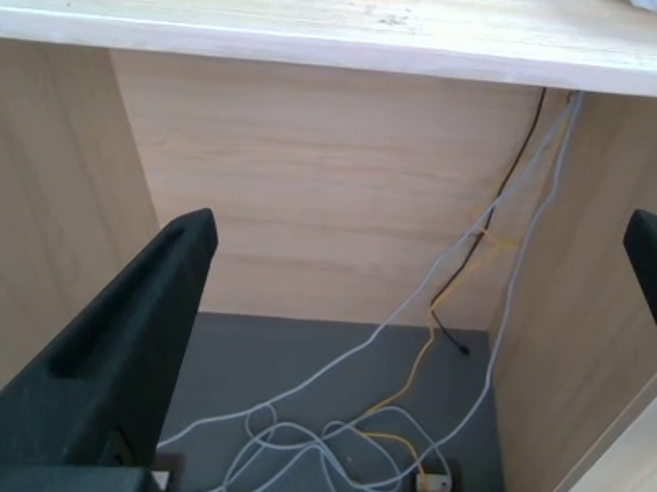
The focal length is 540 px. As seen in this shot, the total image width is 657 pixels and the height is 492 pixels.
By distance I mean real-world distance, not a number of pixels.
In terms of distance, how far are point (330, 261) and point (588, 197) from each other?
21.81 inches

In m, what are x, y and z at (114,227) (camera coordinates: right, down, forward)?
(-0.347, -0.030, 0.947)

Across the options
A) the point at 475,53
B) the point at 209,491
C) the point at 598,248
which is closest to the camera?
the point at 475,53

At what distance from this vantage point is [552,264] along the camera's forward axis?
35.35 inches

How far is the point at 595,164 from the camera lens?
761 millimetres

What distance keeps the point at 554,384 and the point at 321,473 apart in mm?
503

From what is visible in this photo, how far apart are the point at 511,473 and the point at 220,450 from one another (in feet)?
1.899

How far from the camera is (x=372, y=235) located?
1102 millimetres

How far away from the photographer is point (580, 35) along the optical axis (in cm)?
33.1

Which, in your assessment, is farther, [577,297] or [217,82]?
[217,82]

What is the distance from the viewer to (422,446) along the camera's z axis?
1123 mm

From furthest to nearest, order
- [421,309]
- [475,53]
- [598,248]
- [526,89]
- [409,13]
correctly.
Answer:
[421,309]
[526,89]
[598,248]
[409,13]
[475,53]

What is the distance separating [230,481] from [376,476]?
28.6cm

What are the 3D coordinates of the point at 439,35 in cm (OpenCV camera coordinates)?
(6.6, -12.5, 32.2)

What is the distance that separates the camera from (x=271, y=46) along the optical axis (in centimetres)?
31.5

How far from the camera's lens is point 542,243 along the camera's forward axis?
3.123 feet

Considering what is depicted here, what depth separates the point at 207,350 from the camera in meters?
1.282

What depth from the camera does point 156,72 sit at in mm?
893

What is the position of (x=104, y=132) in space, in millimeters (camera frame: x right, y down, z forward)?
(-340, -175, 889)

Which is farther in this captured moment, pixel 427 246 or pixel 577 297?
pixel 427 246

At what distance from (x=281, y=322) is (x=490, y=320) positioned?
0.491 m

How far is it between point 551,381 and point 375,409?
425mm
